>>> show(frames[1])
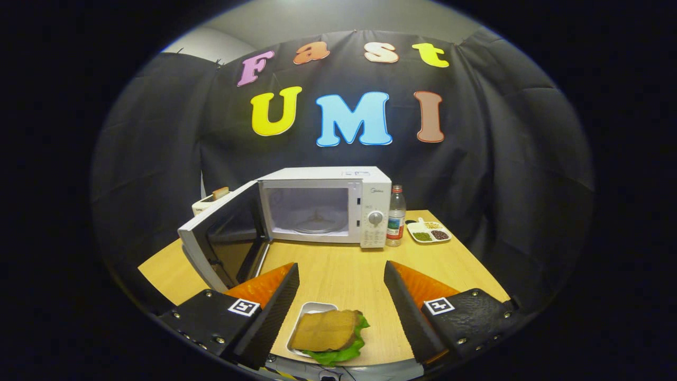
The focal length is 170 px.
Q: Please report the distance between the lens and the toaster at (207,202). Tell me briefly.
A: The toaster at (207,202) is at a depth of 20.1 in.
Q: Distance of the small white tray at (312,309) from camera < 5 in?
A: no
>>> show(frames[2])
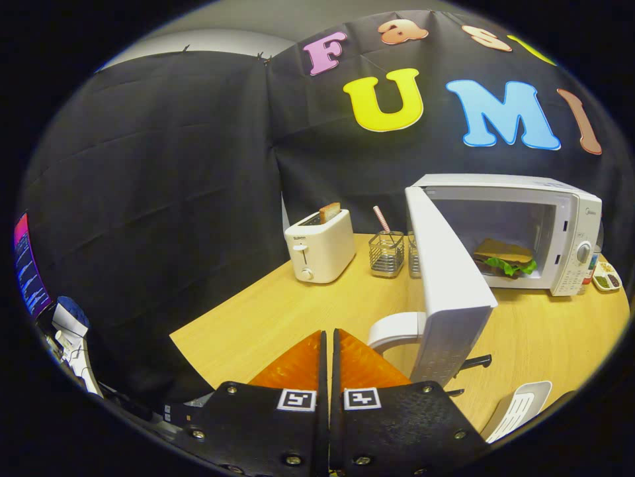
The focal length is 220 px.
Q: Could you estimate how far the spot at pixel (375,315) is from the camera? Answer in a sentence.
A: In this image, the depth of the spot at pixel (375,315) is roughly 15.1 in.
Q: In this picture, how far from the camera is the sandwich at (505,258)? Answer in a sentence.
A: Looking through the camera, the sandwich at (505,258) is about 12.1 in away.
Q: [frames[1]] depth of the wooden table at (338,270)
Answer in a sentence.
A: The camera is separated from the wooden table at (338,270) by 16.7 in.
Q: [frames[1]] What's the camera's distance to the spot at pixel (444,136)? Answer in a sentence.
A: The camera depth at the spot at pixel (444,136) is 26.8 in.
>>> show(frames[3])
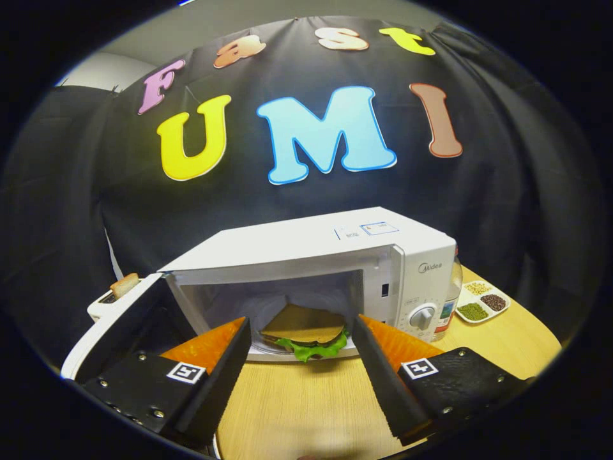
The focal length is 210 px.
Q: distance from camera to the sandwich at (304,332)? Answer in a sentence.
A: By my estimate, the sandwich at (304,332) is 11.7 in from the camera.
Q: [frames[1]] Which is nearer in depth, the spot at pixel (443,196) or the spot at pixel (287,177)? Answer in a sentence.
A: Out of the spot at pixel (443,196) and the spot at pixel (287,177), closest to the camera is the spot at pixel (287,177).
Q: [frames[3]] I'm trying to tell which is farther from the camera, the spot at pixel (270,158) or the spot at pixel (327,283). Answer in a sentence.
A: Out of the spot at pixel (270,158) and the spot at pixel (327,283), the one further from the camera is the spot at pixel (270,158).
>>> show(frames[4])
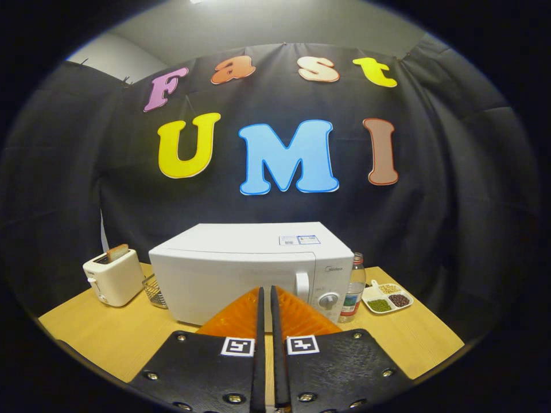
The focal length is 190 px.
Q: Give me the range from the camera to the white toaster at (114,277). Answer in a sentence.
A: The distance between the camera and the white toaster at (114,277) comes out to 14.0 in.
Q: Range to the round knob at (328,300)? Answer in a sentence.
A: The round knob at (328,300) appears at a camera distance of 11.9 in.
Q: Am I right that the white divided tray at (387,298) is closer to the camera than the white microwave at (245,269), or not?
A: no
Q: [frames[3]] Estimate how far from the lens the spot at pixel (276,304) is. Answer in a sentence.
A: The distance between the lens and the spot at pixel (276,304) is 16.2 in.
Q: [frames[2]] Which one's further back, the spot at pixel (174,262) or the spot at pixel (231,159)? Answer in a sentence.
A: Of the spot at pixel (174,262) and the spot at pixel (231,159), the one sitting further away is the spot at pixel (231,159).
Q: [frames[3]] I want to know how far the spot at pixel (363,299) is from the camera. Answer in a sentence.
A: The camera sees the spot at pixel (363,299) at a depth of 9.9 in.
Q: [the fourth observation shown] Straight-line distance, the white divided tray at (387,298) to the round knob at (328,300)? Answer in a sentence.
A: The white divided tray at (387,298) and the round knob at (328,300) sit about 11.0 in from each other.
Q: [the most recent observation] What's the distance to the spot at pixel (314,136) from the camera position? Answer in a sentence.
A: By my estimate, the spot at pixel (314,136) is 24.9 in from the camera.
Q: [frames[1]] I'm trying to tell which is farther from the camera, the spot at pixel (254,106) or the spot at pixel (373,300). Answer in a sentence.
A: Of the spot at pixel (254,106) and the spot at pixel (373,300), the more remote from the camera is the spot at pixel (254,106).
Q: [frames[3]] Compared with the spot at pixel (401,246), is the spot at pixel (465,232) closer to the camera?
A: no
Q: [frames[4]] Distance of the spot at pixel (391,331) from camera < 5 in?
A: no
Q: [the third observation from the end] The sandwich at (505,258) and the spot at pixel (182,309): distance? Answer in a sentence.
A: The direct distance between the sandwich at (505,258) and the spot at pixel (182,309) works out to 40.4 in.
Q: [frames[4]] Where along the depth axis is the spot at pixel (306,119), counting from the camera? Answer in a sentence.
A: From the lens, the spot at pixel (306,119) is about 24.9 in away.
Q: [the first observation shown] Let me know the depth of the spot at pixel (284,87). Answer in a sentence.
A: In camera coordinates, the spot at pixel (284,87) has a depth of 28.5 in.
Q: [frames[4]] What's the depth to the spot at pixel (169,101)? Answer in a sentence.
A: Looking through the camera, the spot at pixel (169,101) is about 27.2 in away.
